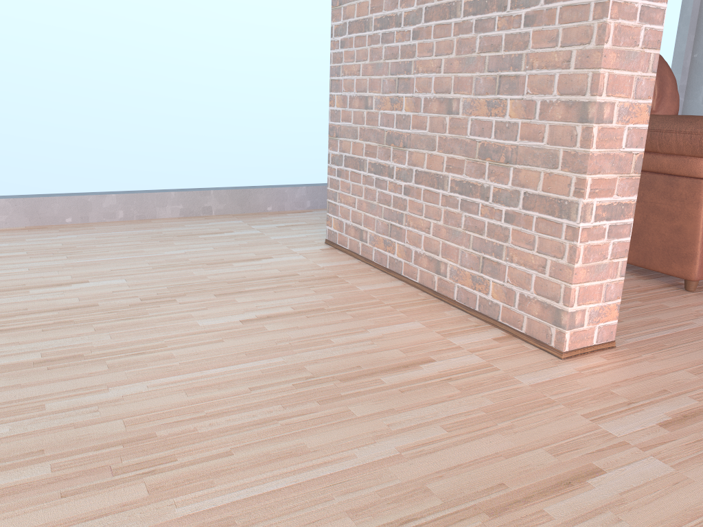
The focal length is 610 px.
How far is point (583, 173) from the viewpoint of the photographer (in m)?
1.49

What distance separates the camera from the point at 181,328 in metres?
1.72

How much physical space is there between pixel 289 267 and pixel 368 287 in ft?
1.24

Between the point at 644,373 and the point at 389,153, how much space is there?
3.79ft

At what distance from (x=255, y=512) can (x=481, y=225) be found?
114 cm

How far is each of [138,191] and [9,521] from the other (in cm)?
246

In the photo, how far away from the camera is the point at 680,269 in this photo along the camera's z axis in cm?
222

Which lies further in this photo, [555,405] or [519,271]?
[519,271]

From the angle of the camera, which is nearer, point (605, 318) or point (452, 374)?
point (452, 374)

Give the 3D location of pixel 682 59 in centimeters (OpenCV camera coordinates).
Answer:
(266, -164, 489)

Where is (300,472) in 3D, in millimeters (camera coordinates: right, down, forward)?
(-91, 371, 1080)

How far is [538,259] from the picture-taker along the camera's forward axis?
5.39 ft

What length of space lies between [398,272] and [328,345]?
0.70 meters

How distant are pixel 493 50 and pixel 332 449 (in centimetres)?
119

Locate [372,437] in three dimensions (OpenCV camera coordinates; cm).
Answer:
(4, 34, 120)

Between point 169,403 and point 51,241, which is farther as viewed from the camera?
point 51,241

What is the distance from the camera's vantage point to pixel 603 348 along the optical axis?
1.67 m

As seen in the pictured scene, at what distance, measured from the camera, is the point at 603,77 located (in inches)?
56.0

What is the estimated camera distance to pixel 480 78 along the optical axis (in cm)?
178

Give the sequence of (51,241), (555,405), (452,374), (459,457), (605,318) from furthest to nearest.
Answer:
(51,241), (605,318), (452,374), (555,405), (459,457)

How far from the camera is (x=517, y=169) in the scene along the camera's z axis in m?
1.68

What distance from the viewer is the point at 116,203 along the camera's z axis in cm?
309

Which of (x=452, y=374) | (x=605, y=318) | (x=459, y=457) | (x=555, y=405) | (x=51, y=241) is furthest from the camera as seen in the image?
(x=51, y=241)
